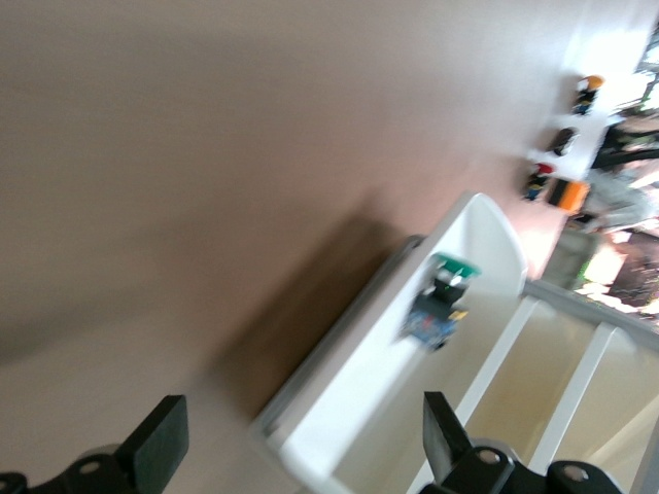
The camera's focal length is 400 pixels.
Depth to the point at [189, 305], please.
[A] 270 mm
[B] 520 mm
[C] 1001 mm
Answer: A
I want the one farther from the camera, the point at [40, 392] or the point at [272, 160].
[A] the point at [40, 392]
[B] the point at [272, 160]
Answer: B
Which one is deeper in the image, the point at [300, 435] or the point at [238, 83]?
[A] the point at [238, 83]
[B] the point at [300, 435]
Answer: B
